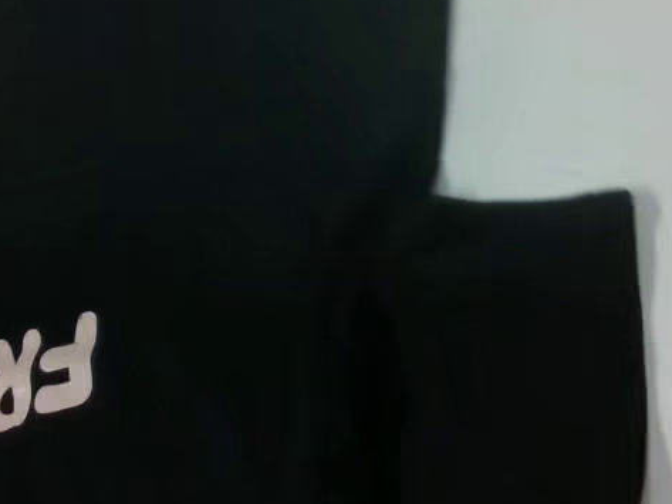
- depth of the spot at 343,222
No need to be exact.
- Roughly 36 cm from the viewpoint.
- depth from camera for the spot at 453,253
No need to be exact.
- About 33 cm from the camera.
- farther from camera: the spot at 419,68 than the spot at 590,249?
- Yes.
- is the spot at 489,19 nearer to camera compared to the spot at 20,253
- Yes.
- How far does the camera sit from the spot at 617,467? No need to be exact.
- Depth: 27 cm.
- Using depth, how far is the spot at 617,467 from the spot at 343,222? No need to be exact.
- roughly 15 cm
